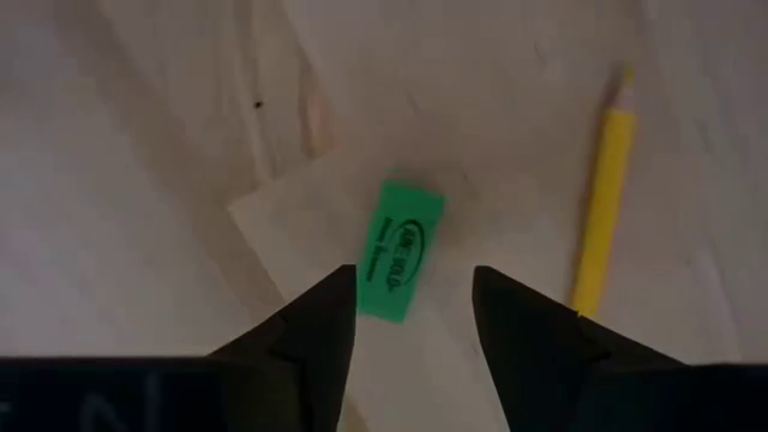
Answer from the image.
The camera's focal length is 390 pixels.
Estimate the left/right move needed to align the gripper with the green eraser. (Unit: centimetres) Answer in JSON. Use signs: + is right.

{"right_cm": -0.5}

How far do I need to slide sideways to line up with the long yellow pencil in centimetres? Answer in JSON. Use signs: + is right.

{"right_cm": 5.8}

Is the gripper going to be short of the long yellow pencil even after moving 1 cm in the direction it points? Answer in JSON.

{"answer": true}

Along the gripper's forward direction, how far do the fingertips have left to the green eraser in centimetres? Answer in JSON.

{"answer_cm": 1.7}

